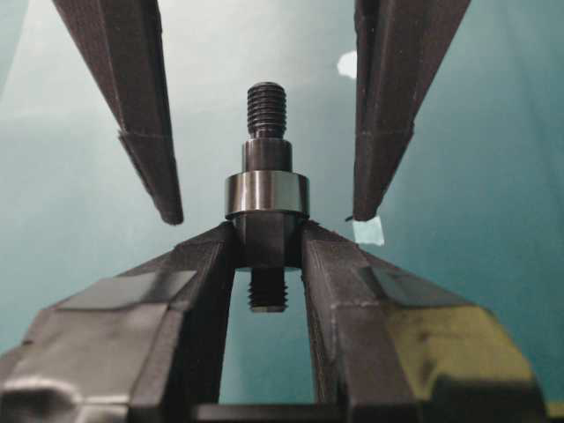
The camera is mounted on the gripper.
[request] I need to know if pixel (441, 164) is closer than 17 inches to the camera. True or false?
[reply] true
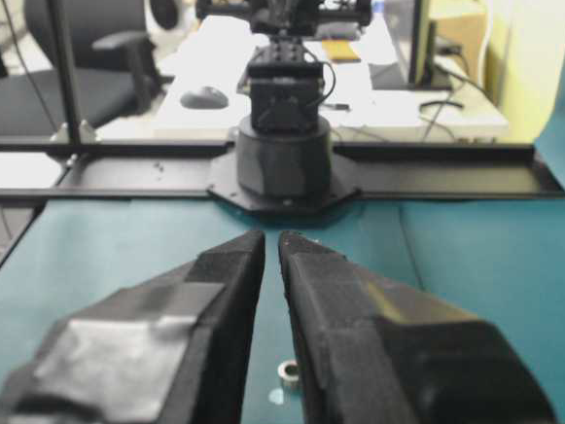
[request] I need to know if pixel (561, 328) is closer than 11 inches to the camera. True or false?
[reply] false
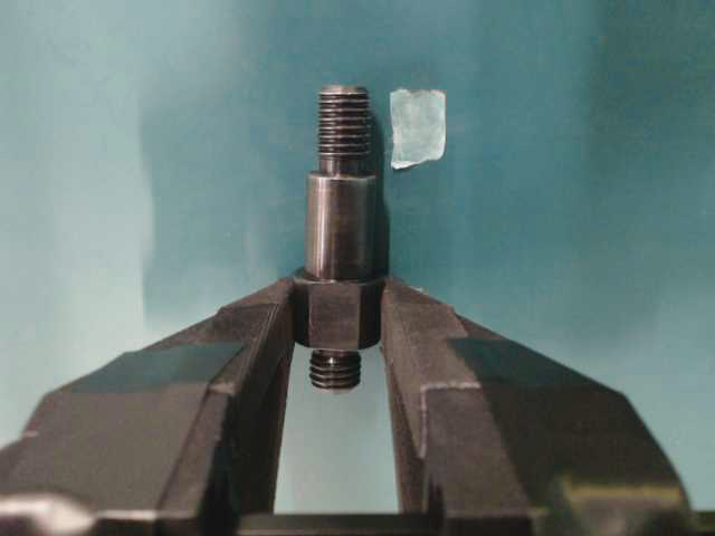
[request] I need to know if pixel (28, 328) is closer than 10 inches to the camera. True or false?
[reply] true
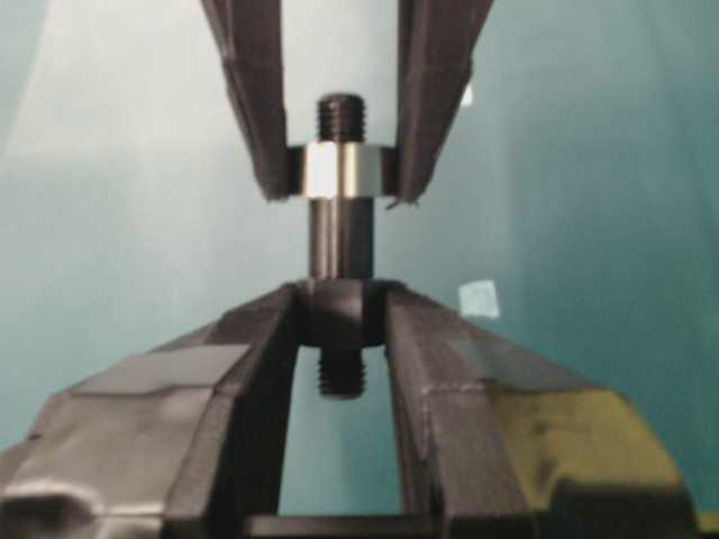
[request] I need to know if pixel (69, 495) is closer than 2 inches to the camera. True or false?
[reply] false
